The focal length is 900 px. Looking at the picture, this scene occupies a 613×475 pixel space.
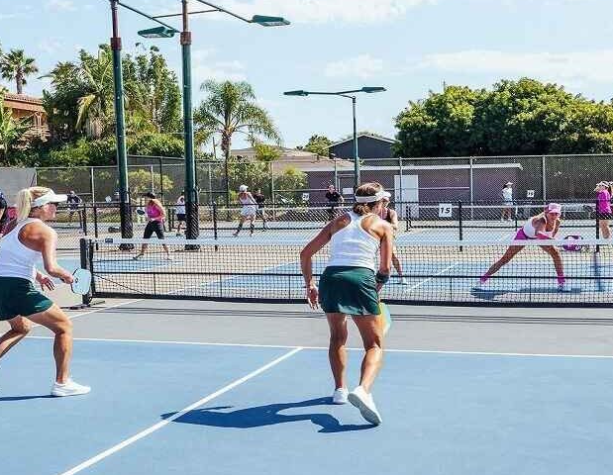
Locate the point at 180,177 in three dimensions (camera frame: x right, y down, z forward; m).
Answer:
(-5.88, -2.80, 42.29)

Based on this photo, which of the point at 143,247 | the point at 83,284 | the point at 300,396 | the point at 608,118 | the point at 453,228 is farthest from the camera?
the point at 608,118

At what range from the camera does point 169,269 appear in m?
17.4

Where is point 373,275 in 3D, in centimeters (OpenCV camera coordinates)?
(48, 27, 640)

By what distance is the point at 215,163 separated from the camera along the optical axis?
39030 millimetres

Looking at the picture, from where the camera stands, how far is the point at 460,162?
4220 centimetres

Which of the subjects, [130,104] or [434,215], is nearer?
[434,215]

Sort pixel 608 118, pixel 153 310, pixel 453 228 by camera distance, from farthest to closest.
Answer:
pixel 608 118
pixel 453 228
pixel 153 310

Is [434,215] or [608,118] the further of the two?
[608,118]

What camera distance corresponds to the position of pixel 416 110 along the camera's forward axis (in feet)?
171

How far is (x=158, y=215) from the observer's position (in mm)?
19320

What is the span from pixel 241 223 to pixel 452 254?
800 centimetres

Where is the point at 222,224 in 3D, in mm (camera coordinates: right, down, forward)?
(-3194, -506, 34306)

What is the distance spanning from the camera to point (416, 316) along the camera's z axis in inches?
432

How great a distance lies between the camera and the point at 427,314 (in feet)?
36.5

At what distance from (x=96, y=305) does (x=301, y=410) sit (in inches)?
259

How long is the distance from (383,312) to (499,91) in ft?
150

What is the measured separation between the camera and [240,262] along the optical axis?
1883 cm

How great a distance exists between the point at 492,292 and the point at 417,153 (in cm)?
3923

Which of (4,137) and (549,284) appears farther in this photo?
(4,137)

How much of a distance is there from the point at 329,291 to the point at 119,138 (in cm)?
1574

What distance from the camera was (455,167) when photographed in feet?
120

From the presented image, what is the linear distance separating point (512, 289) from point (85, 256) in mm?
6139
